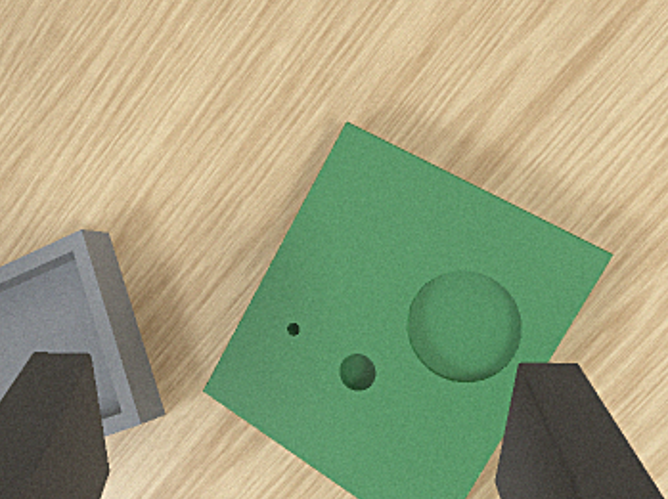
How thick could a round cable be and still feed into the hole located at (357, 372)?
1 centimeter
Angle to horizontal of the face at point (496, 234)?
0 degrees
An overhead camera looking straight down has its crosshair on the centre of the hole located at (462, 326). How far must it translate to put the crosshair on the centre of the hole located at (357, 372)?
3 centimeters
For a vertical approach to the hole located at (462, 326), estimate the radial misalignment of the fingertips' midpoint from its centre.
2 centimeters
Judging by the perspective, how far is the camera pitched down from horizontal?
75 degrees
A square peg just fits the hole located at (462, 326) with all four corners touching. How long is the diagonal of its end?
3 centimeters
